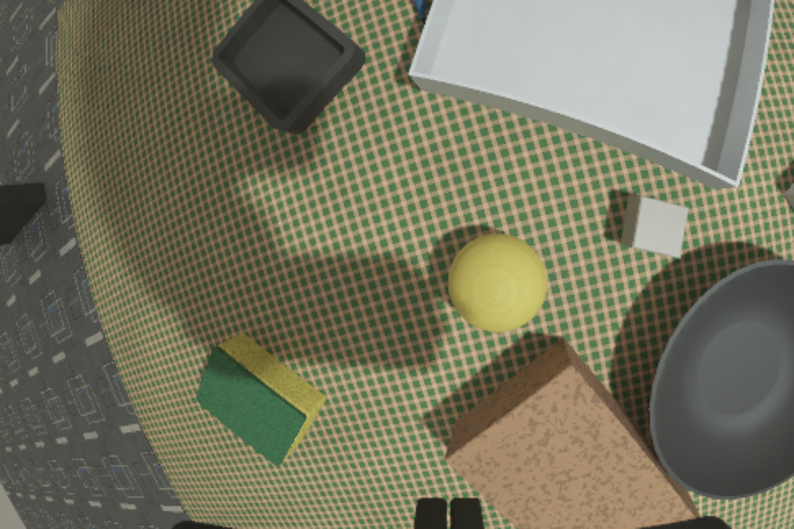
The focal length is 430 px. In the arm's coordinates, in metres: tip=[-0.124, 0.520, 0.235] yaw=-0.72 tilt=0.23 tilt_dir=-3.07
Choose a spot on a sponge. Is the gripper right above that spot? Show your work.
Sponge: pixel (257, 398)
Going straight down, the gripper lands at: (487, 355)
Offset right in the image ≈ -0.157 m
Offset up in the image ≈ -0.029 m
Image right, in the arm's axes = (cos(yaw), sin(yaw)) = (cos(-0.72), sin(-0.72)) = (0.752, -0.659)
Image up, in the arm's axes = (-sin(yaw), cos(yaw)) = (0.659, 0.752)
Move = offset right × image right + offset up × image up = -0.157 × (0.752, -0.659) + (-0.029) × (0.659, 0.752) = (-0.137, 0.082) m
New position = tip + move = (-0.124, 0.520) + (-0.137, 0.082) = (-0.261, 0.602) m
Distance to move = √((-0.137)² + 0.082²) = 0.160 m
Lined up (within 0.02 m)? 0.160 ≥ 0.02, so no
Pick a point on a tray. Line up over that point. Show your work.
Tray: pixel (614, 17)
Going straight down, the gripper lands at: (487, 355)
Offset right in the image ≈ 0.082 m
Offset up in the image ≈ 0.230 m
Image right, in the arm's axes = (cos(yaw), sin(yaw)) = (cos(-0.72), sin(-0.72)) = (0.752, -0.659)
Image up, in the arm's axes = (-sin(yaw), cos(yaw)) = (0.659, 0.752)
Move = offset right × image right + offset up × image up = 0.082 × (0.752, -0.659) + 0.230 × (0.659, 0.752) = (0.213, 0.119) m
New position = tip + move = (-0.124, 0.520) + (0.213, 0.119) = (0.089, 0.639) m
Distance to move = √(0.213² + 0.119²) = 0.244 m
Lined up before moving (within 0.02 m)? 0.244 ≥ 0.02, so no
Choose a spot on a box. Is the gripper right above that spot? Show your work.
Box: pixel (563, 454)
Going straight down, the gripper lands at: (487, 355)
Offset right in the image ≈ 0.051 m
Offset up in the image ≈ -0.042 m
Image right, in the arm's axes = (cos(yaw), sin(yaw)) = (cos(-0.72), sin(-0.72)) = (0.752, -0.659)
Image up, in the arm's axes = (-sin(yaw), cos(yaw)) = (0.659, 0.752)
Move = offset right × image right + offset up × image up = 0.051 × (0.752, -0.659) + (-0.042) × (0.659, 0.752) = (0.011, -0.065) m
New position = tip + move = (-0.124, 0.520) + (0.011, -0.065) = (-0.113, 0.455) m
Distance to move = √(0.011² + (-0.065)²) = 0.066 m
Lined up (within 0.02 m)? 0.066 ≥ 0.02, so no
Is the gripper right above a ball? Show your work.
Ball: pixel (496, 282)
Going straight down, the gripper lands at: (487, 355)
Offset right in the image ≈ 0.007 m
Offset up in the image ≈ 0.058 m
Image right, in the arm's axes = (cos(yaw), sin(yaw)) = (cos(-0.72), sin(-0.72)) = (0.752, -0.659)
Image up, in the arm's axes = (-sin(yaw), cos(yaw)) = (0.659, 0.752)
Move = offset right × image right + offset up × image up = 0.007 × (0.752, -0.659) + 0.058 × (0.659, 0.752) = (0.043, 0.039) m
New position = tip + move = (-0.124, 0.520) + (0.043, 0.039) = (-0.081, 0.559) m
Distance to move = √(0.043² + 0.039²) = 0.058 m
Lined up (within 0.02 m)? 0.058 ≥ 0.02, so no
